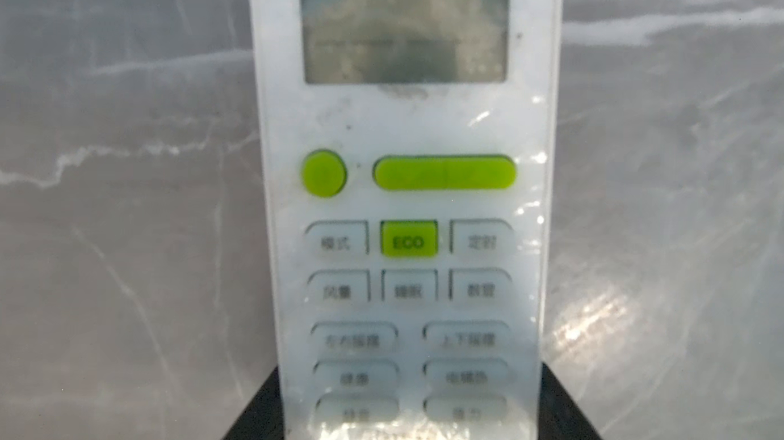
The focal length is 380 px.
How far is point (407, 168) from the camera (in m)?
0.067
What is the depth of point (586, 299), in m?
0.096
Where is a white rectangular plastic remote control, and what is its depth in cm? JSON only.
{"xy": [353, 56], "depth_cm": 6.5}
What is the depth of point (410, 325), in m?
0.073
